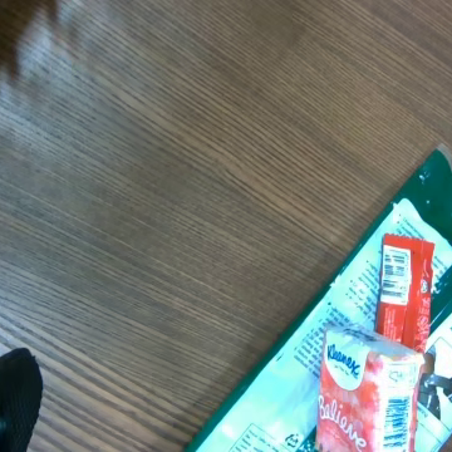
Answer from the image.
distance from fingertips to the red packet at [407, 274] (cm) = 16.1
the package at [371, 365] ahead of fingertips along the gripper's axis (cm) = 7.1
left or right from the jaws to the package at [371, 365] = right
